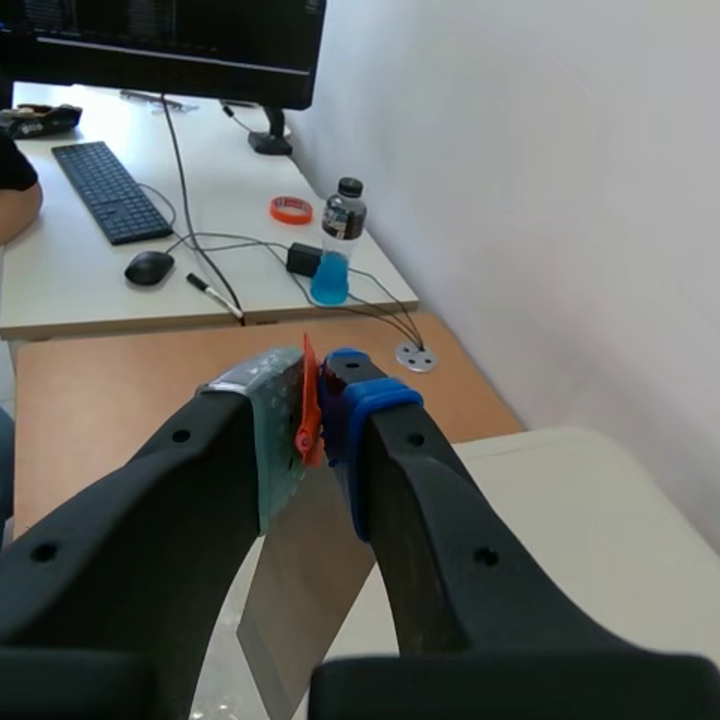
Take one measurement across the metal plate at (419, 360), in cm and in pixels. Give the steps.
True size ~ 7.1 cm
Edges: (397, 352), (437, 364)
Apparent size = sqrt((437 - 397)**2 + (364 - 352)**2) = 42 px
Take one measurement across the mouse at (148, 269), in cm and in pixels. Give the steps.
True size ~ 7.2 cm
Edges: (126, 269), (171, 269)
Apparent size = 171 - 126 = 45 px
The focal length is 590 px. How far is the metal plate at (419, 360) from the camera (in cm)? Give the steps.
Distance = focal length * true size / apparent size = 590 * 7.1 / 42 = 99.7 cm
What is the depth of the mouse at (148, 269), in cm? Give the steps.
Distance = focal length * true size / apparent size = 590 * 7.2 / 45 = 94.4 cm
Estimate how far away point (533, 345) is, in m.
0.888
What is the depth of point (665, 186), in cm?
66.3
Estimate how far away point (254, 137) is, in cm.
150.6
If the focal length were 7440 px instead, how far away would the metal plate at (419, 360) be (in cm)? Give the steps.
Distance = focal length * true size / apparent size = 7440 * 7.1 / 42 = 1257.7 cm
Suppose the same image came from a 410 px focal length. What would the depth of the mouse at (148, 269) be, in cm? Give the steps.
Distance = focal length * true size / apparent size = 410 * 7.2 / 45 = 65.6 cm
